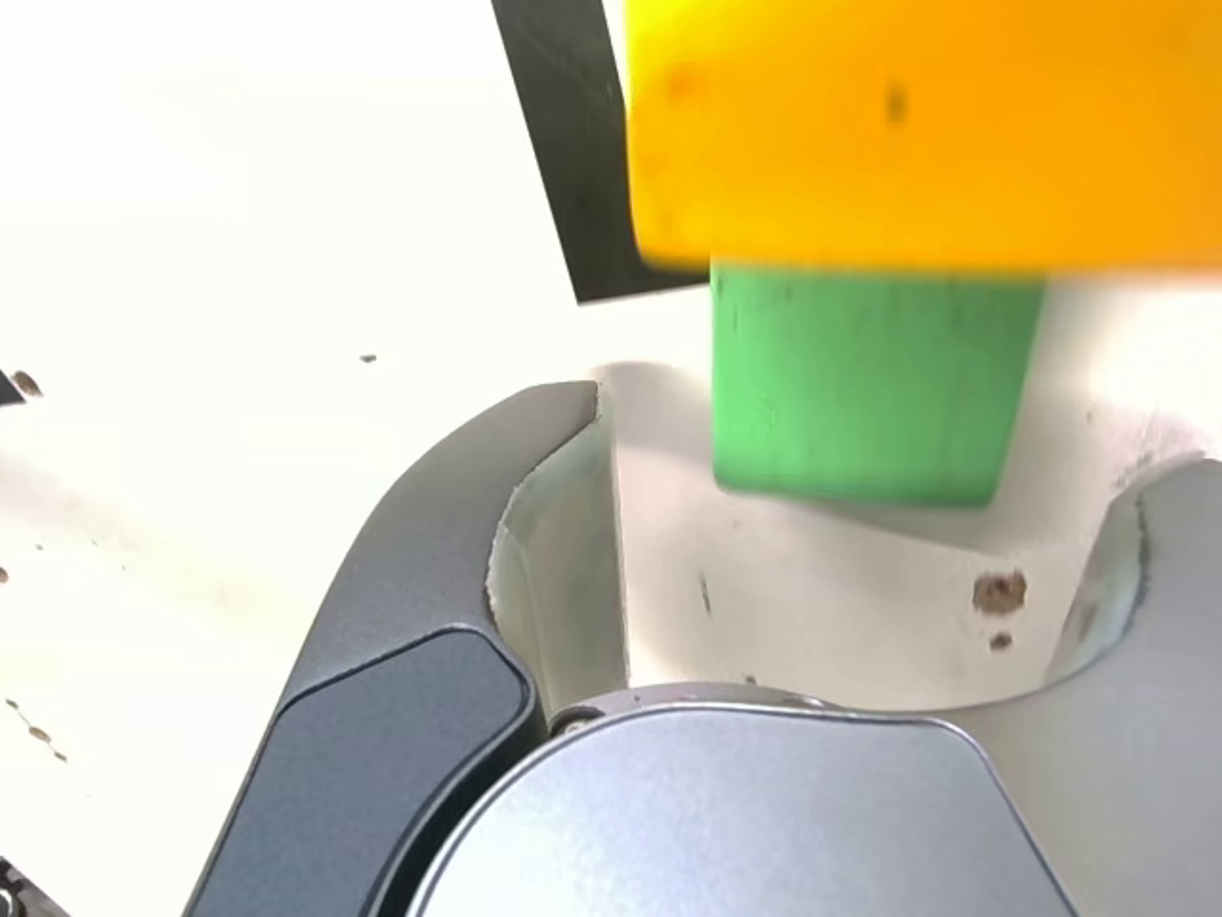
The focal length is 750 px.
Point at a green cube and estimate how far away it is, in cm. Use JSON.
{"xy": [871, 383], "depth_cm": 10.2}
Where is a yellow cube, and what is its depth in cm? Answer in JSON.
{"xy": [915, 134], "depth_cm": 4.5}
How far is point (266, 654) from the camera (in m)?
0.25
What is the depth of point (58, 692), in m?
0.31
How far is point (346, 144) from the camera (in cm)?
14.1
